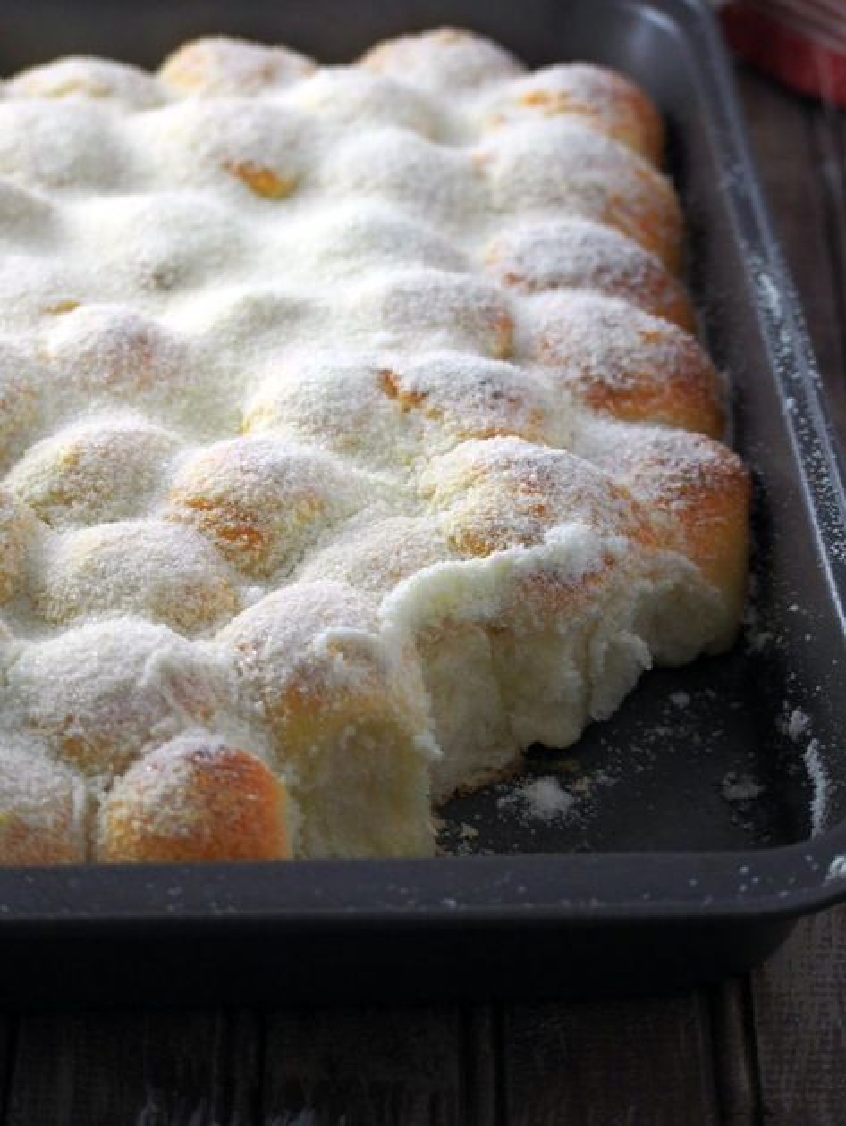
<question>The surface at [807, 422] vs the sugar dusted bun at [340, 719]: is the first one nearer the camera?</question>
<answer>no</answer>
<question>How far does the camera sit from the surface at [473, 649]? (Unit: cm) Just the number.</question>
<answer>48.6</answer>
<question>What distance is the surface at [632, 494] from the camera at? (Unit: cm) Just the number.</question>
<answer>51.4</answer>
<question>Checking: how far is the surface at [423, 789] from my camera right now? (Unit: cm) Just the number.</question>
<answer>46.5</answer>
